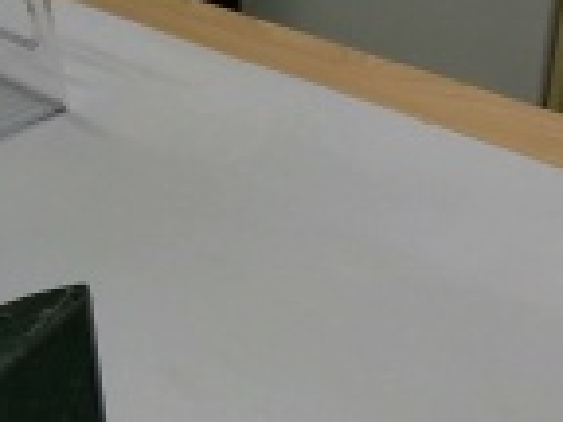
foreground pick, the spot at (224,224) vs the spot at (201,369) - the spot at (201,369)
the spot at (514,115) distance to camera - 51 centimetres
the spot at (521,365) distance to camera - 30 centimetres
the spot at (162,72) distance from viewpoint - 52 centimetres
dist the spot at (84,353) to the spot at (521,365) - 24 centimetres
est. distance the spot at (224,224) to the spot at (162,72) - 17 centimetres
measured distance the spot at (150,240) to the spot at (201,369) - 9 centimetres
